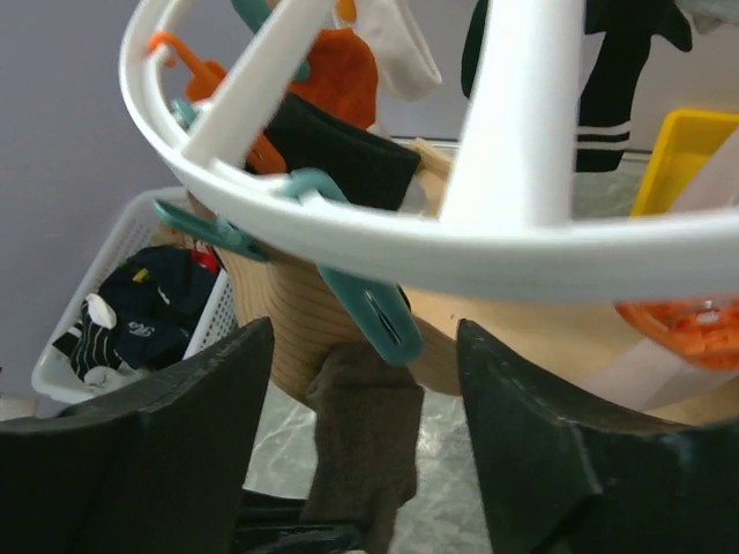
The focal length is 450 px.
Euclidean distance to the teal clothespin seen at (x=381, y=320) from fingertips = 1.8 cm.
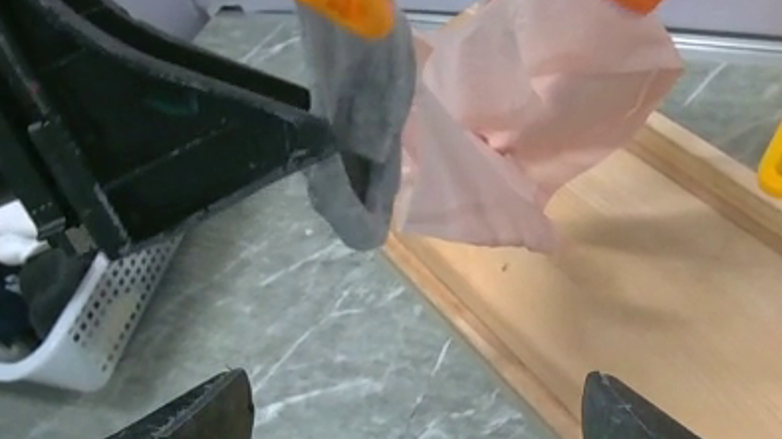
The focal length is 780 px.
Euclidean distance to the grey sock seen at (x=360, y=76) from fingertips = 15.4 cm.
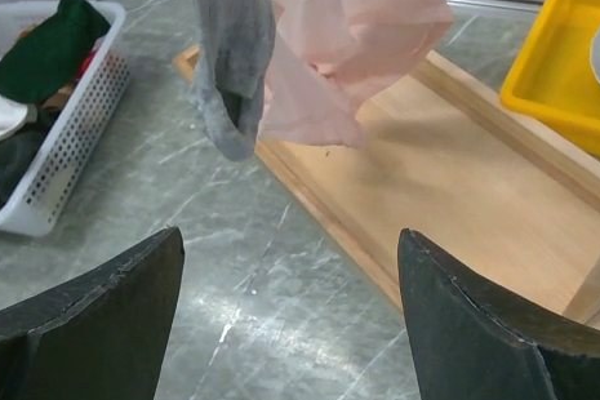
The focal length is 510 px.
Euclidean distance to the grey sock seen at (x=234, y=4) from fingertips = 14.3 cm.
